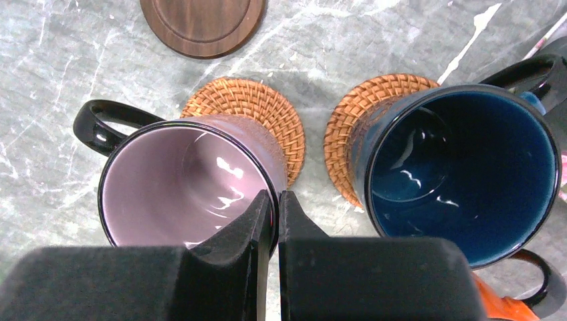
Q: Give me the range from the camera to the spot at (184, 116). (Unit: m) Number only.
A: 0.22
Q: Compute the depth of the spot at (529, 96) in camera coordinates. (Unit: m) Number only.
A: 0.13
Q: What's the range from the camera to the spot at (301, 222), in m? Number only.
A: 0.10
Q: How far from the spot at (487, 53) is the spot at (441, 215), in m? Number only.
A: 0.12
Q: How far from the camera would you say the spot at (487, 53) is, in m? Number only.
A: 0.21
